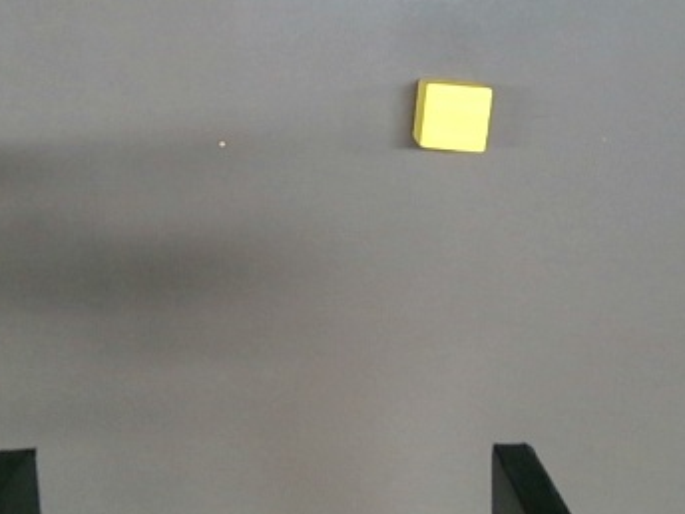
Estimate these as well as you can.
The fingertips would come level with the yellow block at (x=453, y=108) after a forward move of 42.4 cm.
The lateral offset of the yellow block at (x=453, y=108) from the gripper fingertips is 11.6 cm to the right.
In the wrist camera image, the vertical offset of the yellow block at (x=453, y=108) from the gripper's pointing line is 6.5 cm up.
